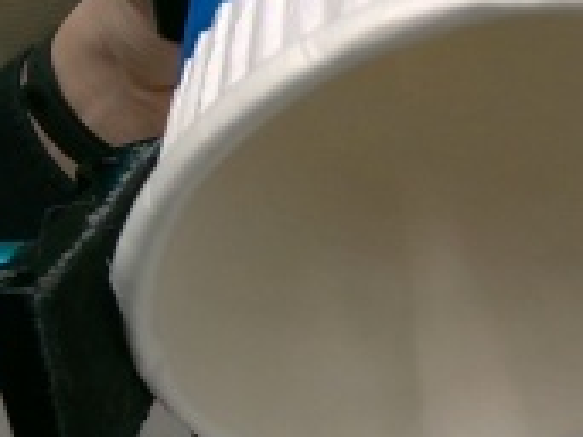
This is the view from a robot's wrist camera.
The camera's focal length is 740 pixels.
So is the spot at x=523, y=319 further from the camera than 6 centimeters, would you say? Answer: Yep
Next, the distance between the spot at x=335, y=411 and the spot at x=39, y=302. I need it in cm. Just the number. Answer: 4.3
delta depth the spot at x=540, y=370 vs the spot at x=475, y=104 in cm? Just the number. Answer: 3.1
